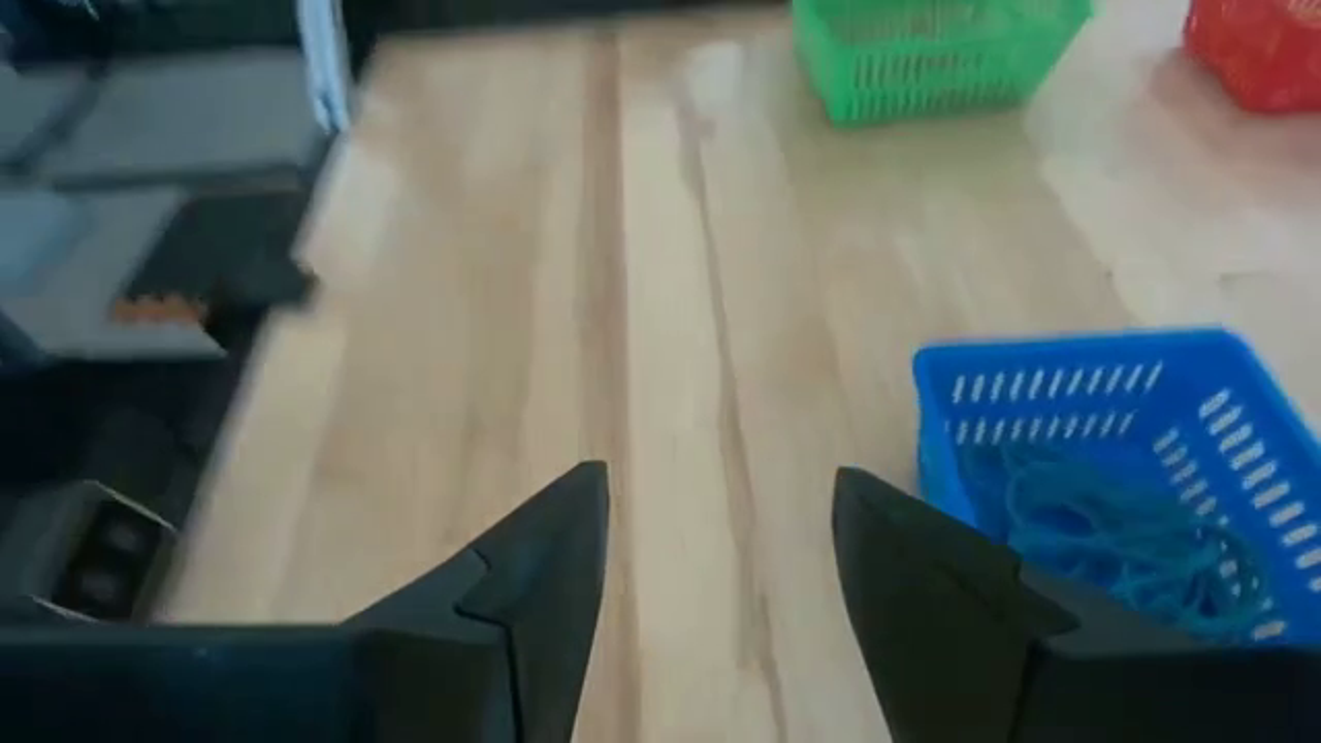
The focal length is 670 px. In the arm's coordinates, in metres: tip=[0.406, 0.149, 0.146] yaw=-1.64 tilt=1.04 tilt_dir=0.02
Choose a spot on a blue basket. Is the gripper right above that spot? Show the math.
Blue basket: at (1163, 403)
Where the gripper would land: (759, 698)
Error right in the picture ≈ 0.157 m
Error up in the picture ≈ 0.091 m
Picture right, in the arm's axes = (cos(yaw), sin(yaw)) = (cos(-1.64), sin(-1.64)) = (-0.069, -0.998)
Picture up, in the arm's axes = (-sin(yaw), cos(yaw)) = (0.998, -0.069)
Move = error right * picture right + error up * picture up = 0.157 * (-0.069, -0.998) + 0.091 * (0.998, -0.069) = (0.080, -0.163) m
Goal = tip + move = (0.406, 0.149) + (0.080, -0.163) = (0.486, -0.014) m
Distance to move = sqrt(0.080^2 + (-0.163)^2) = 0.182 m
Lined up (within 0.02 m)? 0.182 >= 0.02, so no
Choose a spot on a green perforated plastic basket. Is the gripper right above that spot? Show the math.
Green perforated plastic basket: at (905, 58)
Where the gripper would land: (759, 698)
Error right in the picture ≈ 0.108 m
Error up in the picture ≈ 0.310 m
Picture right, in the arm's axes = (cos(yaw), sin(yaw)) = (cos(-1.64), sin(-1.64)) = (-0.069, -0.998)
Picture up, in the arm's axes = (-sin(yaw), cos(yaw)) = (0.998, -0.069)
Move = error right * picture right + error up * picture up = 0.108 * (-0.069, -0.998) + 0.310 * (0.998, -0.069) = (0.302, -0.129) m
Goal = tip + move = (0.406, 0.149) + (0.302, -0.129) = (0.708, 0.020) m
Distance to move = sqrt(0.302^2 + (-0.129)^2) = 0.328 m
Lined up (within 0.02 m)? 0.328 >= 0.02, so no
